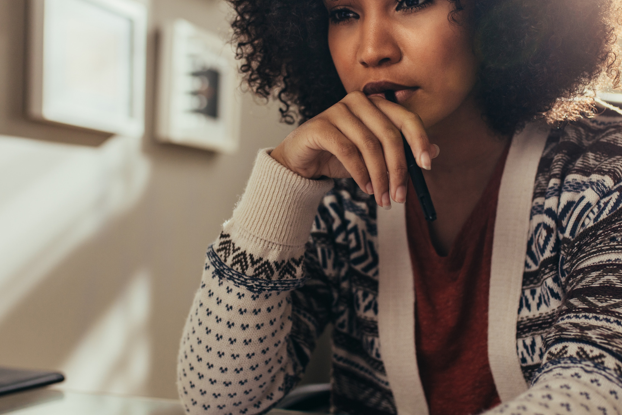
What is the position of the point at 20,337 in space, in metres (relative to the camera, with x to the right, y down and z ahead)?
(-0.51, 0.23, 1.17)

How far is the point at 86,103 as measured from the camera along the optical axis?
127 centimetres

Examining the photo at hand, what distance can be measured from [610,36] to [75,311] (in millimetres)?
1055

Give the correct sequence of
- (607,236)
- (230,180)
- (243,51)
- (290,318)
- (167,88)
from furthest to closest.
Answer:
(230,180), (167,88), (243,51), (290,318), (607,236)

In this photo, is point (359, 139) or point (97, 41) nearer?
point (359, 139)

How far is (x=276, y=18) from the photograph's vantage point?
1.00m

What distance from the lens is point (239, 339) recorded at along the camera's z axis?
0.74 meters

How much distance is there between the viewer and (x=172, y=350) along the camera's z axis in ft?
5.38

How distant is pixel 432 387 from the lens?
90 cm

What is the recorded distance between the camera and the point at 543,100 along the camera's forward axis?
2.88 feet

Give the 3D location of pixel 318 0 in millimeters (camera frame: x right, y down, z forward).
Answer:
(11, -292, 941)

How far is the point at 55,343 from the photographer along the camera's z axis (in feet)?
4.13

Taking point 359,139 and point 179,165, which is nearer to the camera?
point 359,139

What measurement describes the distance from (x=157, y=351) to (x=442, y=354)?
896mm

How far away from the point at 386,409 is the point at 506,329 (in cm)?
22

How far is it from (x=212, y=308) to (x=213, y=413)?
11 centimetres

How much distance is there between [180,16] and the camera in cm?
162

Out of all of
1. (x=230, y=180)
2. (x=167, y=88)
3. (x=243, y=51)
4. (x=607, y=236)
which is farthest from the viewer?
(x=230, y=180)

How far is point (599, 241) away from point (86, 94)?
3.16 ft

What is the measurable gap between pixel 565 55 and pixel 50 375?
0.79 m

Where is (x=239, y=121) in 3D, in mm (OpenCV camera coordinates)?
(-204, -246, 1907)

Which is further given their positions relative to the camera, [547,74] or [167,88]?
[167,88]

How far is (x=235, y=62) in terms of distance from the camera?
1798 millimetres
